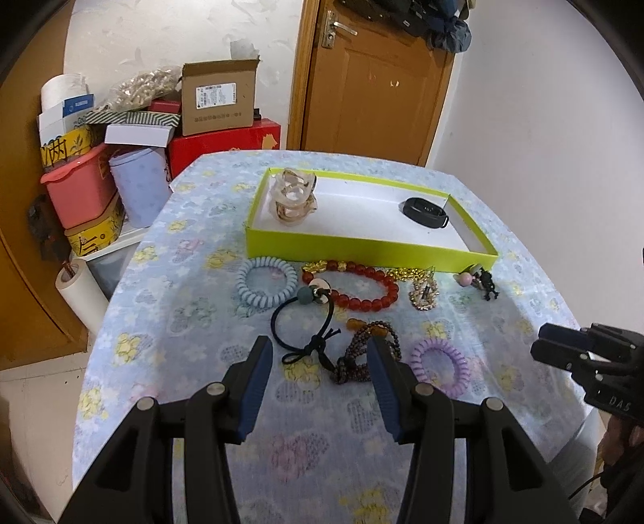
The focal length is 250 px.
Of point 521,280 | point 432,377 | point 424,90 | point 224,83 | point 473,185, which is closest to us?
point 432,377

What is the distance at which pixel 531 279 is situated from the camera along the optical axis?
268mm

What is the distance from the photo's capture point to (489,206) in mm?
1098

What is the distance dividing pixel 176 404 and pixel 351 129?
1.196 metres

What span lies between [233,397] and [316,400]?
8.4 centimetres

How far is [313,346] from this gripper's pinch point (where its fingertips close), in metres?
0.036

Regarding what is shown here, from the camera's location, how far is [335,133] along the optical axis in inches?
38.57

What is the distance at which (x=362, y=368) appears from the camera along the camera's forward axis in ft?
0.502

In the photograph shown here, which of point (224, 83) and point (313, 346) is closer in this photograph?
point (313, 346)

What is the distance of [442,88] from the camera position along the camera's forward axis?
3.195ft

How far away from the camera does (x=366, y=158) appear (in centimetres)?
48.4

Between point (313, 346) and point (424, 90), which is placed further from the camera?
point (424, 90)

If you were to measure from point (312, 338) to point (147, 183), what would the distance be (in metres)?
0.722

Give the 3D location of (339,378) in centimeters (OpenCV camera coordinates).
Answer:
(1.3, 6.5, 14.8)

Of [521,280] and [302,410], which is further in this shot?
[521,280]

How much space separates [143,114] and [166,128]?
0.331ft

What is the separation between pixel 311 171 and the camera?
1.034 ft

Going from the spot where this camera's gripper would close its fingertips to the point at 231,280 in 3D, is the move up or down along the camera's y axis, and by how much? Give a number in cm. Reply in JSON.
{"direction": "up", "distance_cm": 3.1}

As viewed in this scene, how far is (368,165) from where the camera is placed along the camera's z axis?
0.453 meters

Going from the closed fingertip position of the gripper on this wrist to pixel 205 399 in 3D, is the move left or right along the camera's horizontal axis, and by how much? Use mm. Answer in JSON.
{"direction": "left", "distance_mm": 37}

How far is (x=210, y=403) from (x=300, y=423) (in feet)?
0.272

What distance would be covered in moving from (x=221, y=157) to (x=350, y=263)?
359 mm

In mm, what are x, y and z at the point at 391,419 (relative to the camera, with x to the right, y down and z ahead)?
(25, 48, 71)

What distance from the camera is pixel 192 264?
0.210 metres

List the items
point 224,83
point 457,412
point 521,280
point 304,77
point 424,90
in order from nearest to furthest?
point 457,412
point 521,280
point 224,83
point 304,77
point 424,90

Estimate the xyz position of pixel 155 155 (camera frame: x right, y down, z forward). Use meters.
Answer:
(-0.477, -0.352, 0.544)

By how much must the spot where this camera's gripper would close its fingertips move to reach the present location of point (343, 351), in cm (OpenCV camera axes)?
(1.8, 1.8, 3.9)
